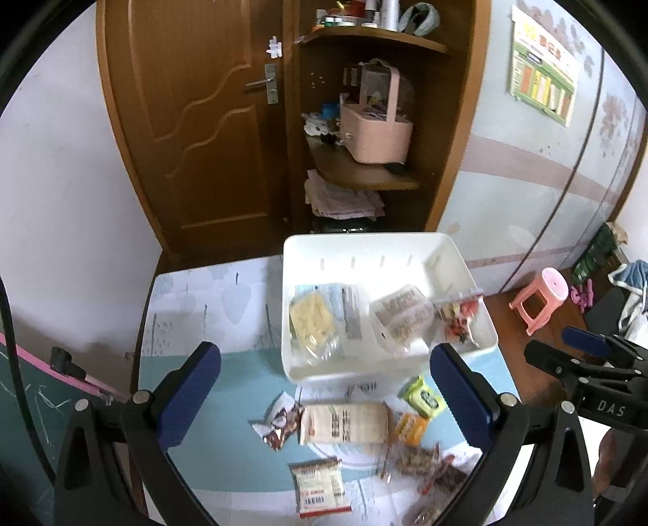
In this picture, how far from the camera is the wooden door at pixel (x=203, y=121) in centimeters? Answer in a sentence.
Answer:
The camera sees the wooden door at pixel (x=203, y=121) at a depth of 87.0 cm.
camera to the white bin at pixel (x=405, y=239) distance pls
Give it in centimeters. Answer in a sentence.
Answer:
The depth of the white bin at pixel (x=405, y=239) is 44.4 cm.
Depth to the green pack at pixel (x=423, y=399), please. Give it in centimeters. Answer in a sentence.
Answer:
The camera sees the green pack at pixel (x=423, y=399) at a depth of 31.3 cm.
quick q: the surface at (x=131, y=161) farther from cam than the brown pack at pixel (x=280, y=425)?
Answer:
Yes.
